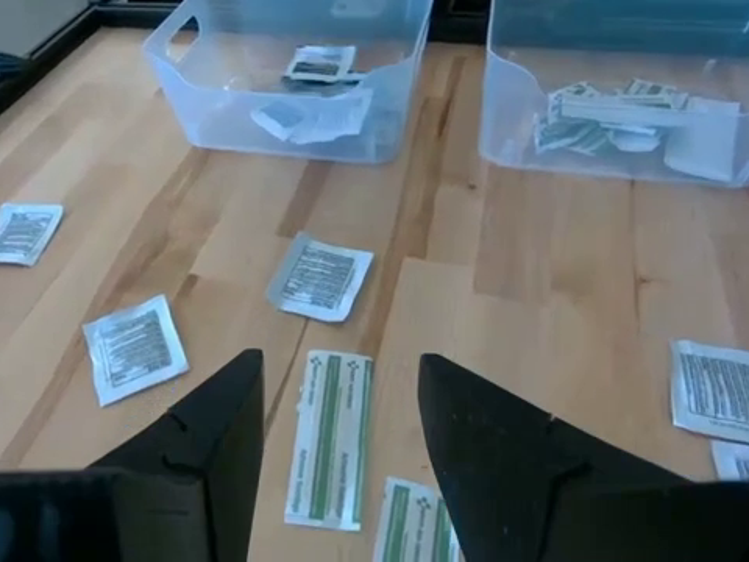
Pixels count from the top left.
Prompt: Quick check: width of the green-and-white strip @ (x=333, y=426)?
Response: Looks like 3.4 cm.

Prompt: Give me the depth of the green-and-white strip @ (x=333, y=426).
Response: 25.1 cm from the camera.

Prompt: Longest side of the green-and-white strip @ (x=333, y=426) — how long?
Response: Best guess, 8.7 cm.

